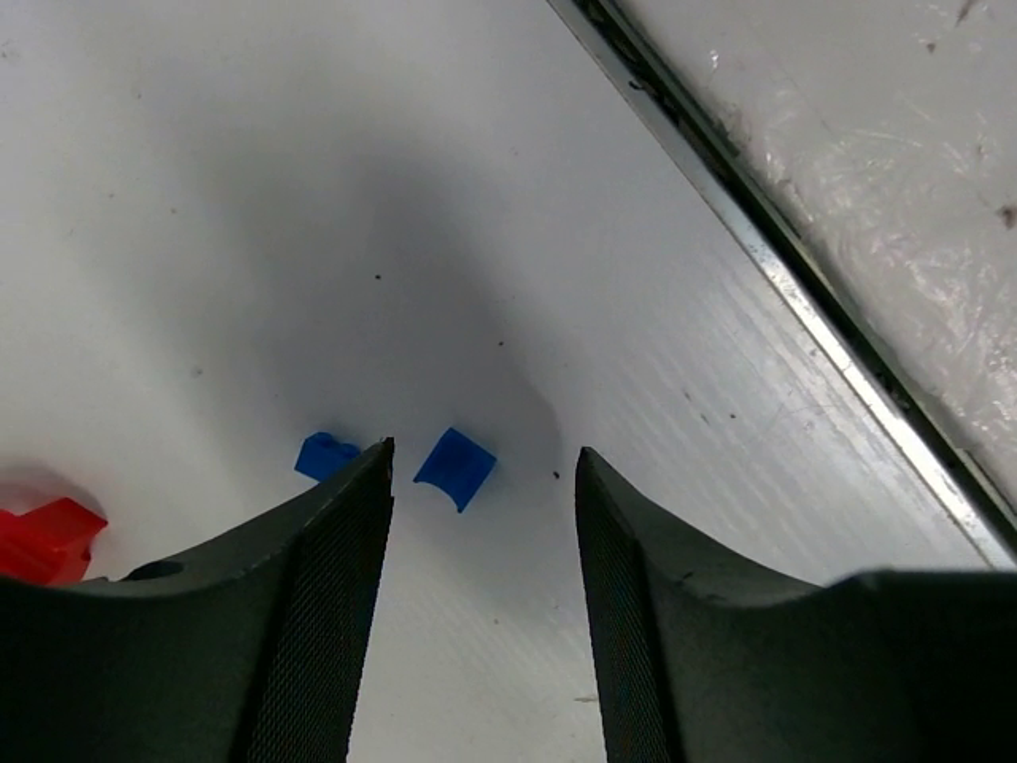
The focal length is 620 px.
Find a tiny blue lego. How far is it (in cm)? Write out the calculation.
Position in the image: (456, 468)
Edge pixels: (430, 452), (479, 485)
Span in the image = √((479 - 430)² + (485 - 452)²) = 59 px
Real span ≈ 1.6 cm
Distance from the camera = focal length · real span / span in the image = 620 · 1.6 / 59 = 16.8 cm
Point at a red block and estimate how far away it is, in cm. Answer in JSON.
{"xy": [43, 541], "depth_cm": 17.5}
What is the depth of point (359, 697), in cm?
18.8
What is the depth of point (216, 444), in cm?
18.0
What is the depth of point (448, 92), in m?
0.16
